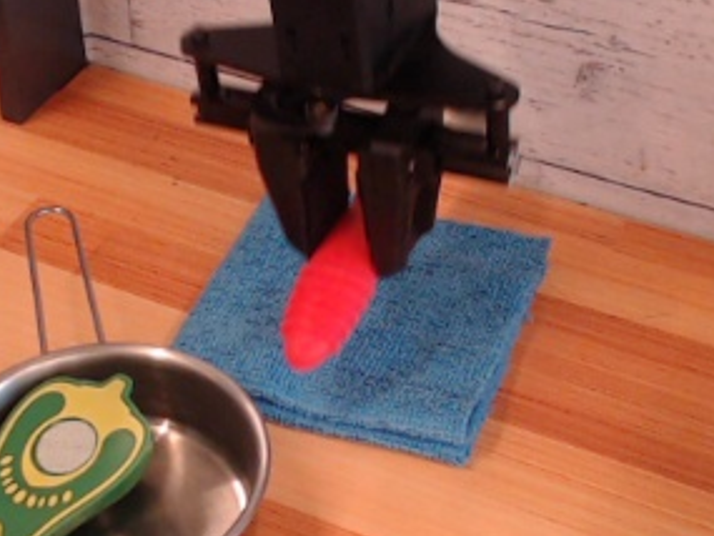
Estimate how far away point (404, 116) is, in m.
0.421
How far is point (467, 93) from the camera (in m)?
0.406
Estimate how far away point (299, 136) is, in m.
0.439
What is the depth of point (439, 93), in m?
0.408
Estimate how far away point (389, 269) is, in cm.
45.2
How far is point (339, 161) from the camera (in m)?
0.467
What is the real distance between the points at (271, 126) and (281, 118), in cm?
0.4
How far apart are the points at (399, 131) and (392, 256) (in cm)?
4.1
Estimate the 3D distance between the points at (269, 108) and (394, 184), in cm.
4.4
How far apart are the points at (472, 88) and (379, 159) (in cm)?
3.3
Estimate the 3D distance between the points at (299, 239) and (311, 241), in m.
0.004
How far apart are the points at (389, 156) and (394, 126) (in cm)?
1.0
